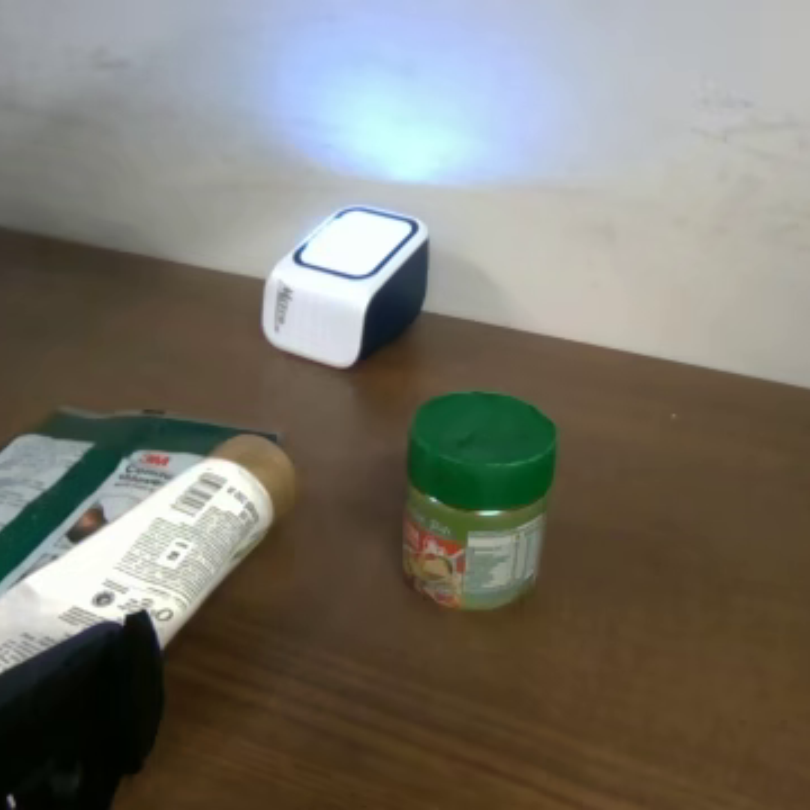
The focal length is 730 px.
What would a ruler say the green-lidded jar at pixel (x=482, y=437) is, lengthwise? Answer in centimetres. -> About 9.9cm
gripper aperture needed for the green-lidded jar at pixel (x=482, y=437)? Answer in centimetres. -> About 5.9cm
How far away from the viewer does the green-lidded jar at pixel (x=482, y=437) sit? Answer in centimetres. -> About 31.7cm
